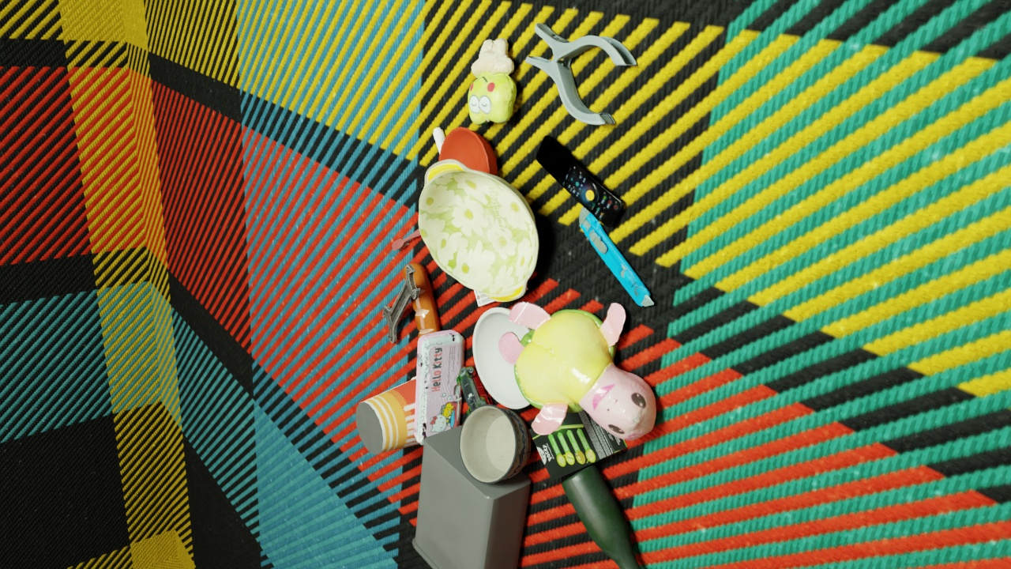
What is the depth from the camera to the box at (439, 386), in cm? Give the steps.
Edges: (441, 330), (436, 433)
Physical size across the line of sight ~ 17.1 cm
Apparent size = sqrt((441 - 436)**2 + (433 - 330)**2) = 103 px
Focal length ~ 720 px
Depth = focal length * physical size / apparent size = 720 * 17.1 / 103 = 119.5 cm
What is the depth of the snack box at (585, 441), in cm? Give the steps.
Edges: (549, 476), (624, 440)
Physical size across the line of sight ~ 11.4 cm
Apparent size = sqrt((624 - 549)**2 + (476 - 440)**2) = 83 px
Depth = focal length * physical size / apparent size = 720 * 11.4 / 83 = 98.9 cm
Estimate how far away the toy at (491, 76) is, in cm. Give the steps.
Edges: (488, 39), (495, 123)
Physical size across the line of sight ~ 11.5 cm
Apparent size = sqrt((495 - 488)**2 + (123 - 39)**2) = 84 px
Depth = focal length * physical size / apparent size = 720 * 11.5 / 84 = 98.6 cm
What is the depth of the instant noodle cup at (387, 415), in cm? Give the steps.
Edges: (413, 378), (369, 451)
Physical size across the line of sight ~ 15.1 cm
Apparent size = sqrt((413 - 369)**2 + (451 - 378)**2) = 85 px
Depth = focal length * physical size / apparent size = 720 * 15.1 / 85 = 127.9 cm
